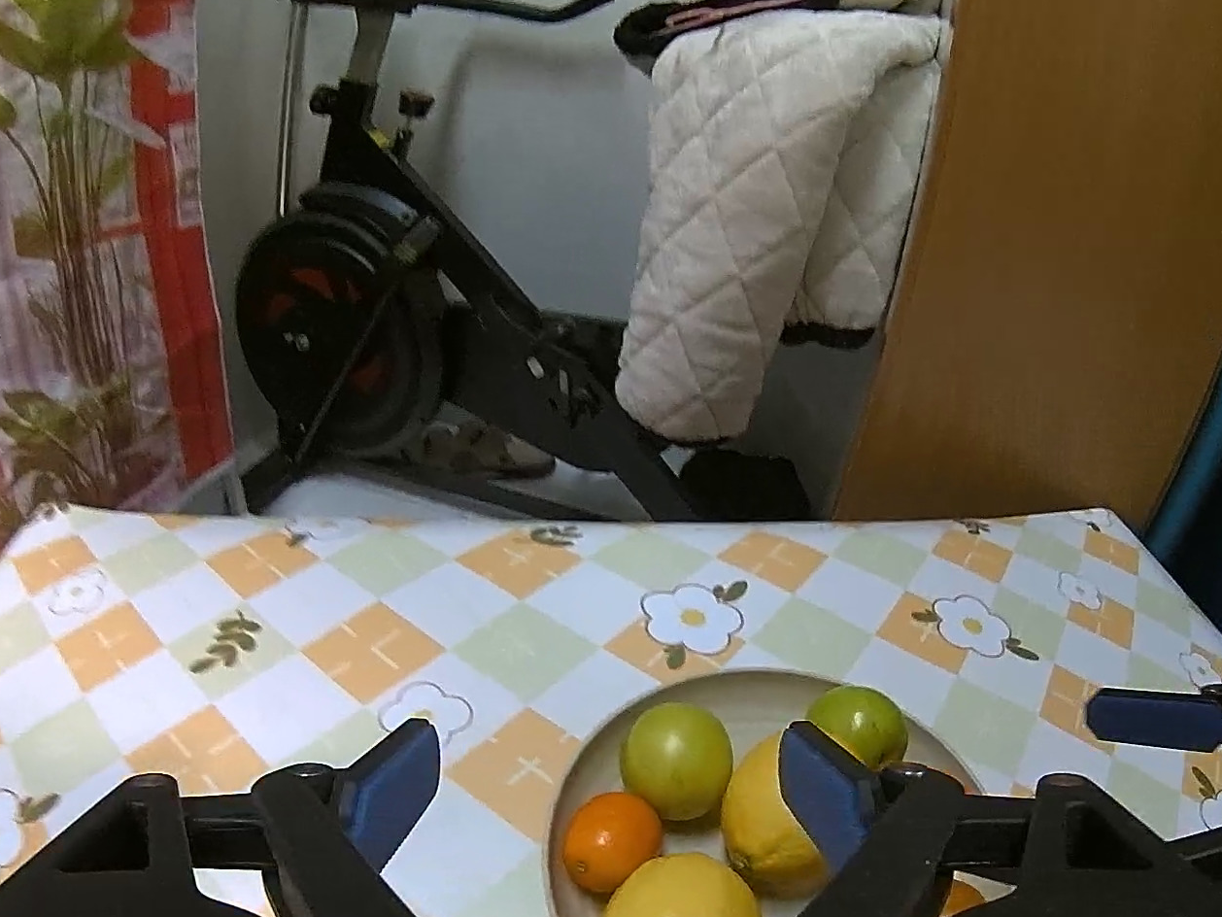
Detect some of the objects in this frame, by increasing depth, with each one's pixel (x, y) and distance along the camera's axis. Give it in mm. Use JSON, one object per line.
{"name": "yellow lemon", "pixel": [763, 841], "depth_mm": 247}
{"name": "orange fruit", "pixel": [610, 835], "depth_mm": 254}
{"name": "green fruit", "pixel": [678, 758], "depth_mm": 275}
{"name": "green fruit", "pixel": [869, 725], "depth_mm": 292}
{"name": "white quilted jacket", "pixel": [786, 148], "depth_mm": 615}

